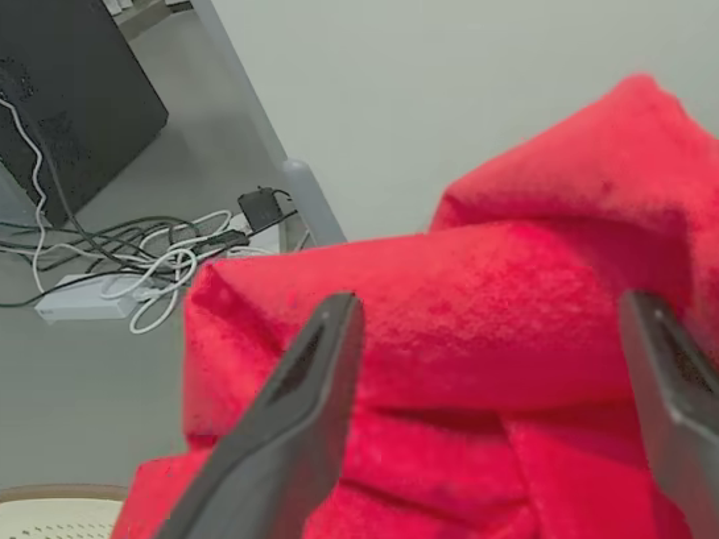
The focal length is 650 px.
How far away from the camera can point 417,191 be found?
0.78m

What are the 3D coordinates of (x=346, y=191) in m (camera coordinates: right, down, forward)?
(-0.013, -0.096, 0.829)

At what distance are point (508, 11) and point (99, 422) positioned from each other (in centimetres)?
77.7

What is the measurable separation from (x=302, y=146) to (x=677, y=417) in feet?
2.51

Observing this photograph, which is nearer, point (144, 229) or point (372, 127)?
point (372, 127)

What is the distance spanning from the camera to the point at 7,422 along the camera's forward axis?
3.419 feet

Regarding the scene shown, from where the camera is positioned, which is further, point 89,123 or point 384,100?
point 89,123

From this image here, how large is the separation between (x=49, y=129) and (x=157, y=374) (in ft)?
2.12

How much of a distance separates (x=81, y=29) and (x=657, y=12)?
1.27 meters

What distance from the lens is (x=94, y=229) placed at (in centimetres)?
147.3

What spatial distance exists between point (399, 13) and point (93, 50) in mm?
1064

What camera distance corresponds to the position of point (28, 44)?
135.0 cm

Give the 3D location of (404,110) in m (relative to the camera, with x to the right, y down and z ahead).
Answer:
(0.050, -0.173, 0.709)

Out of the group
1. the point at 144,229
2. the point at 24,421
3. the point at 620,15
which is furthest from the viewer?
the point at 144,229

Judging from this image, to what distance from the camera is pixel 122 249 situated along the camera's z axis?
1368 mm

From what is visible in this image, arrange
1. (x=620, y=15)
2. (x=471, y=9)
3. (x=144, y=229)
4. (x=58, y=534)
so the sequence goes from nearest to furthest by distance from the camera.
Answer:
(x=620, y=15) → (x=471, y=9) → (x=58, y=534) → (x=144, y=229)

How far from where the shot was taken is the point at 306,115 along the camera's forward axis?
0.77m

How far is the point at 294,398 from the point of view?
0.273ft

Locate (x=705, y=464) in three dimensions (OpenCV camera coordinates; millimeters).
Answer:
(37, 21, 64)

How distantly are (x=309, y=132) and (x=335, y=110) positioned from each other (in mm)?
53

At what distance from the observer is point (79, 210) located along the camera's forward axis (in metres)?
1.51

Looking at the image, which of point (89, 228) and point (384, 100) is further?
point (89, 228)

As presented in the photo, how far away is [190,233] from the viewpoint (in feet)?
4.33
